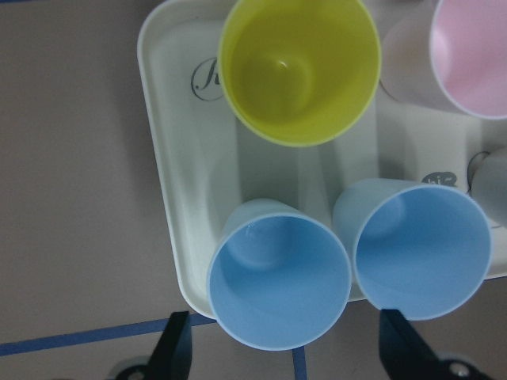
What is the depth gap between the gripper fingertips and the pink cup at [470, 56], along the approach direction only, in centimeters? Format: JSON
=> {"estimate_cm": 9.4}
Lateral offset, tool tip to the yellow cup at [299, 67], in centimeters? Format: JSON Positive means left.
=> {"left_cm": -1.7}
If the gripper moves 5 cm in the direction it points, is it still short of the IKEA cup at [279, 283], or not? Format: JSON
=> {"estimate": true}
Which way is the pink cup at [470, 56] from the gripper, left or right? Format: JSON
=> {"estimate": "right"}
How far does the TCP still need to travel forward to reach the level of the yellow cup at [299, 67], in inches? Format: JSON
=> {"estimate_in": 3.9}
